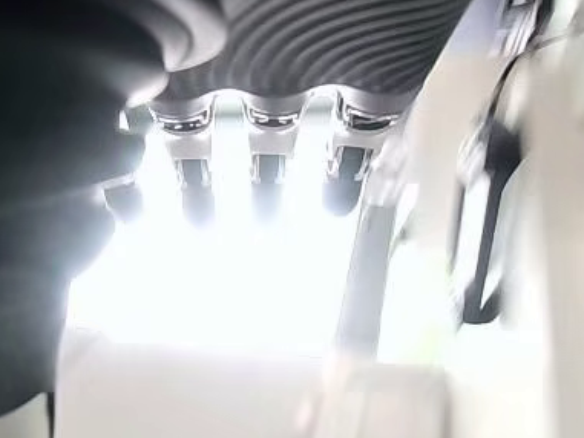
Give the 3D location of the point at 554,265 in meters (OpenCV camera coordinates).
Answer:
(0.156, 0.031, 0.317)

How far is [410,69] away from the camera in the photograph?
9.8 cm

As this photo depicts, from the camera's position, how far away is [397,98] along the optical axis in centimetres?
11.0

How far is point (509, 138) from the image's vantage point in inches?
16.53

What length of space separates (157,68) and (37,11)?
0.058 feet

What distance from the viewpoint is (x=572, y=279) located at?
0.310m

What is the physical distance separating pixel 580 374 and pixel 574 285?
2.22 inches

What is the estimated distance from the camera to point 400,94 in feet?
0.351

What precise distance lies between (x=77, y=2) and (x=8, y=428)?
0.184 ft

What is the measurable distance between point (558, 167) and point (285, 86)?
1.055 feet

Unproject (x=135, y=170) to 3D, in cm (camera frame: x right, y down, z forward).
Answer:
(-2.2, -0.7, 6.7)

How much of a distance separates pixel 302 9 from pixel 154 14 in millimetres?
31

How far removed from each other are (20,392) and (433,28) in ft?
0.277

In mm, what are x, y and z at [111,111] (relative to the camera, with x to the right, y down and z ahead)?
(-21, -13, 57)

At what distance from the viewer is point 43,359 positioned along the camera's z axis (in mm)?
63

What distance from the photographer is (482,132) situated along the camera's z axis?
443mm

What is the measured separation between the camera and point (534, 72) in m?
0.433

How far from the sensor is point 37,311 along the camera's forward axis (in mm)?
59
